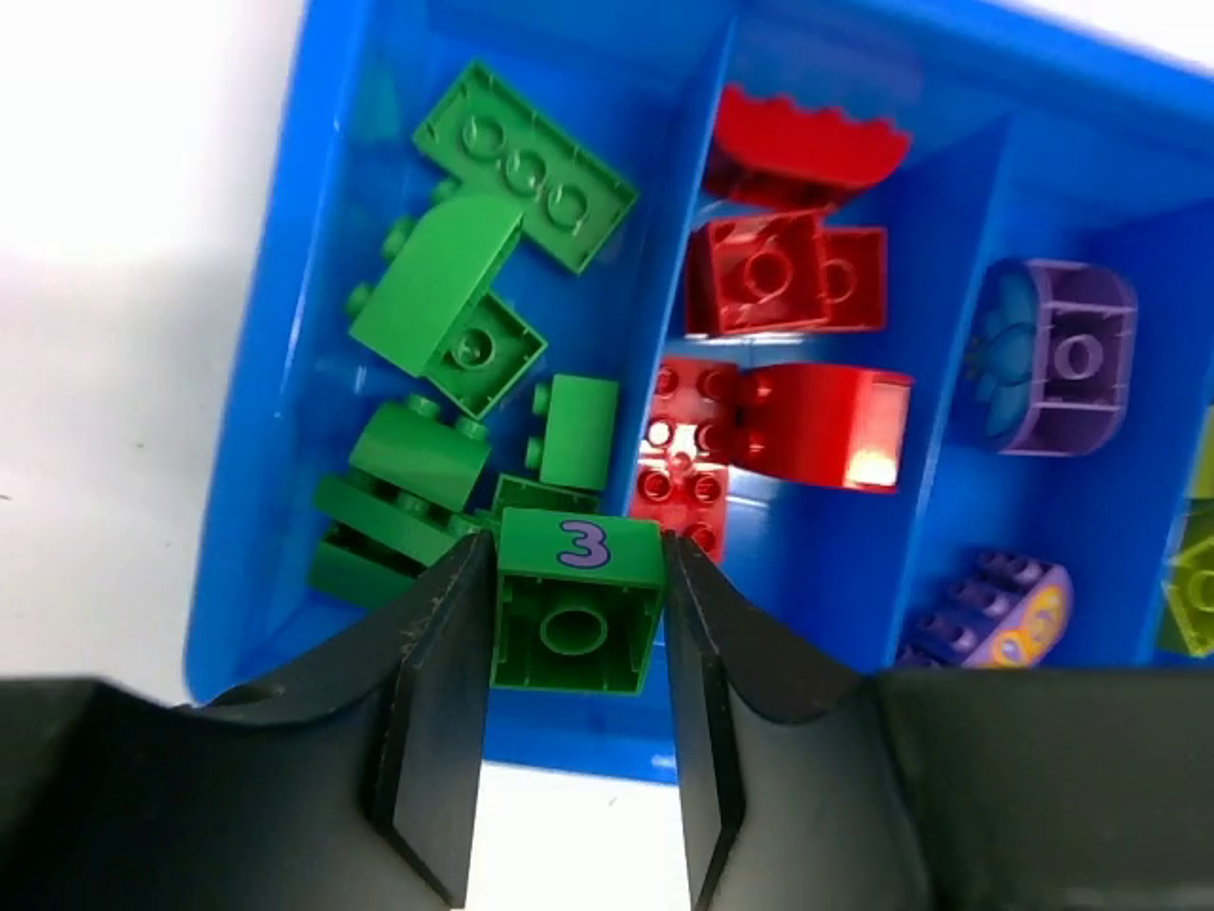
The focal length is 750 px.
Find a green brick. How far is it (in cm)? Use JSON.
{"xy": [486, 133], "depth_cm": 22.0}
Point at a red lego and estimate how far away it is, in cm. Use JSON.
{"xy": [824, 426], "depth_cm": 19.3}
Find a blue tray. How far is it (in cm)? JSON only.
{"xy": [1065, 147], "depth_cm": 21.3}
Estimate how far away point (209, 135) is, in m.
0.222
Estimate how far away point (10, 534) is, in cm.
22.2
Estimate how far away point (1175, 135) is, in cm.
19.6
